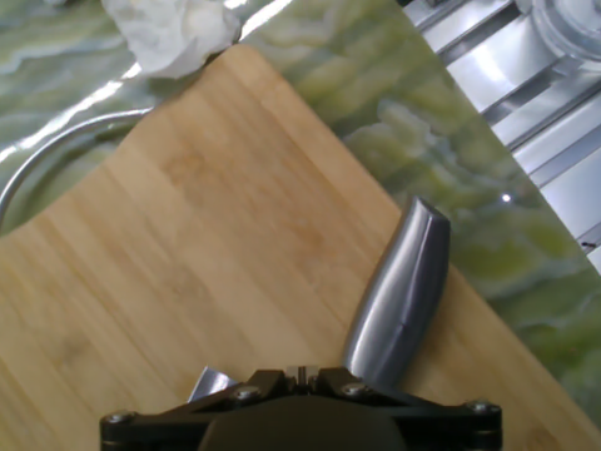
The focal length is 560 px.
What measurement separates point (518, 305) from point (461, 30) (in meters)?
0.146

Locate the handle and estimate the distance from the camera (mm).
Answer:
[400,298], 249 mm

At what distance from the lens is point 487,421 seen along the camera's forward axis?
0.117 metres

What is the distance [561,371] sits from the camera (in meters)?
0.275

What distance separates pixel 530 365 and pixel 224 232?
15.7 centimetres

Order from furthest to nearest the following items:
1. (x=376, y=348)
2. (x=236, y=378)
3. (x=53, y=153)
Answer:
(x=53, y=153) → (x=236, y=378) → (x=376, y=348)

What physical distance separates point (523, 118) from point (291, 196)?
12.8cm

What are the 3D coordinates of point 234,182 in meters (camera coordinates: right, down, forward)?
(-0.033, -0.021, 0.281)

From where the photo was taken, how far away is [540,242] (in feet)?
0.924

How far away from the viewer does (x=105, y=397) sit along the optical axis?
0.904ft

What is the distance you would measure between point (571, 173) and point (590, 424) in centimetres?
12.0

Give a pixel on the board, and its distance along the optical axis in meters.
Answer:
(189,244), 0.279 meters

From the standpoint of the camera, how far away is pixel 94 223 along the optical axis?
0.933 ft

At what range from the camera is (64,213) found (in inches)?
11.27

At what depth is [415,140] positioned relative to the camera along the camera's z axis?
0.293 meters

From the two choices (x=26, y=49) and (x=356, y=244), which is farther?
(x=26, y=49)

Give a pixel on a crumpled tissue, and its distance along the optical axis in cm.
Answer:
(169, 29), 29.4 cm

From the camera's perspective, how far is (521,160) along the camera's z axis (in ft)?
0.947

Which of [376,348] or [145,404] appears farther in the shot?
[145,404]

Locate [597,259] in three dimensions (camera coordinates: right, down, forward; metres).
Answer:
(0.148, 0.017, 0.281)

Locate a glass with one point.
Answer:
(590, 25)
